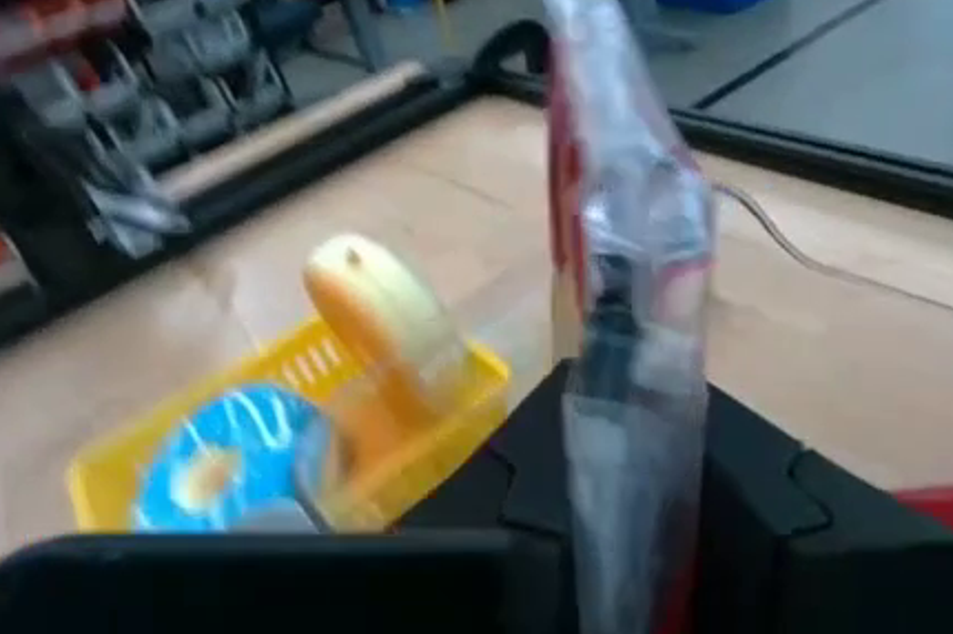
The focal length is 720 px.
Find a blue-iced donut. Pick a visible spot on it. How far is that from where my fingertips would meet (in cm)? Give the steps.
Where the fingertips would meet: at (615, 384), depth ≈ 10.9 cm
Blue-iced donut: at (249, 446), depth ≈ 25.9 cm
Ahead = object depth - fingertip depth = 25.9 - 10.9 = 15.0 cm
Right of the fingertips ≈ -11.8 cm
Down from the fingertips ≈ 4.8 cm
Straight-line distance = √(ahead² + right² + down²) = √(15.0² + (-11.8)² + 4.8²) = 19.7 cm
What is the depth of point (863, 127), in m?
2.13
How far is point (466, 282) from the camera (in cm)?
42.4
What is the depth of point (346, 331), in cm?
27.4
